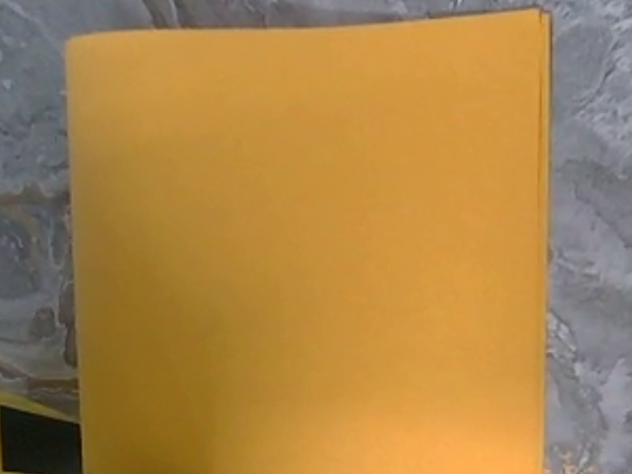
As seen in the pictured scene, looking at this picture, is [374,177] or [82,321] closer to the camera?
[374,177]

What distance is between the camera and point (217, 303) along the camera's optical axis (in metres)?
0.156

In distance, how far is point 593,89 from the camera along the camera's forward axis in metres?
0.125

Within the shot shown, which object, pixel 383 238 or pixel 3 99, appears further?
pixel 3 99

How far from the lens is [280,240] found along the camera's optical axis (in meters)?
0.151

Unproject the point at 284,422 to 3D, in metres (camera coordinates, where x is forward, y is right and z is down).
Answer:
(0.149, -0.006, 0.034)

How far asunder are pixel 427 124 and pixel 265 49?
0.035 metres

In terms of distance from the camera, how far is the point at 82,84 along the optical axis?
0.560 feet

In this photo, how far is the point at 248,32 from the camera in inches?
6.21

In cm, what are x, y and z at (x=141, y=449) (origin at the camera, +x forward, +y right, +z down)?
(16.0, -3.3, 4.1)

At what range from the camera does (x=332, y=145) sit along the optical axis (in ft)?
0.486

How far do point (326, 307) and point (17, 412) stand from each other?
0.242 feet

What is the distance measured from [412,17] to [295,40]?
0.89 inches

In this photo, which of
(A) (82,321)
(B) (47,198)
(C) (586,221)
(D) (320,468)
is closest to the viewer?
(C) (586,221)

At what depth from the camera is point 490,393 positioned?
13.3 cm

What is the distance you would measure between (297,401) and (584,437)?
52 millimetres

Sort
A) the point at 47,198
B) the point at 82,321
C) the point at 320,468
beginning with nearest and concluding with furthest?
the point at 320,468
the point at 82,321
the point at 47,198

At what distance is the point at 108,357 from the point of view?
0.164 meters

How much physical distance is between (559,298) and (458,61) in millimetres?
42

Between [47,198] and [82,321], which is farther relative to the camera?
[47,198]

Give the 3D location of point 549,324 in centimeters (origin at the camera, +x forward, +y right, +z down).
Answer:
(12.8, 3.7, 1.4)

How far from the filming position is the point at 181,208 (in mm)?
160

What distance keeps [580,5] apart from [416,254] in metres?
0.047
